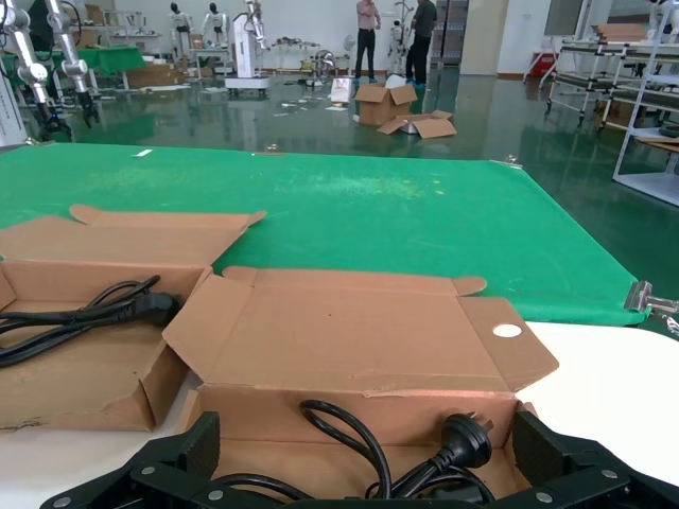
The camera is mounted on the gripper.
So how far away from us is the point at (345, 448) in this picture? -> 13 inches
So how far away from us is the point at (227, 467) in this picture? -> 12 inches
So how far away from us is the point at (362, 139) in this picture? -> 143 inches
